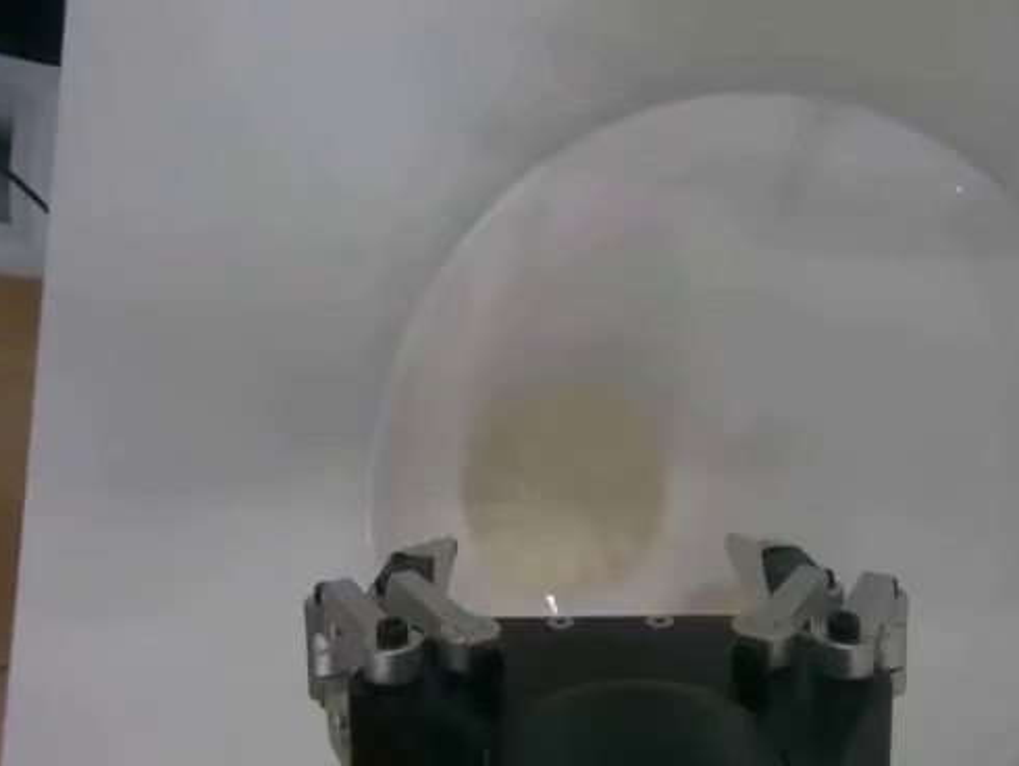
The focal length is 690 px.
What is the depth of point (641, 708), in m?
0.129
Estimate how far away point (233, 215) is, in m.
0.259
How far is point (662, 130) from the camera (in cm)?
25.3
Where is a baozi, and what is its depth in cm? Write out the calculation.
Location: (562, 490)
Opposite edges: (524, 398), (608, 584)
Size in pixels = √((608 − 524)² + (584 − 398)²) = 204 px
Physical size ≈ 8.4 cm
Depth = focal length × physical size / size in pixels = 690 × 8.4 / 204 = 28.4 cm
